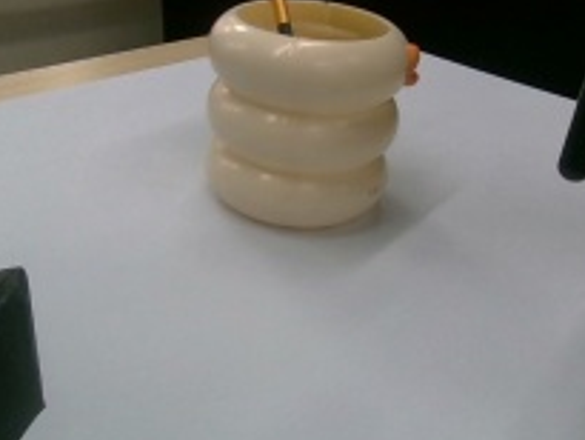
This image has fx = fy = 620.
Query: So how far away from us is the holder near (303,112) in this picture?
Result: Roughly 29.7 centimetres.
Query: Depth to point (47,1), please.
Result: The camera is 159.4 centimetres from point (47,1).
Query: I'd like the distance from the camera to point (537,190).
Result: Point (537,190) sits about 40.2 centimetres away.
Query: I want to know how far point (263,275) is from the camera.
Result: Roughly 29.6 centimetres from the viewpoint.
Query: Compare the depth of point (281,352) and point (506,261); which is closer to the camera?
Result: Point (281,352), I think.
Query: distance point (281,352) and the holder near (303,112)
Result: My estimate is 11.4 centimetres.
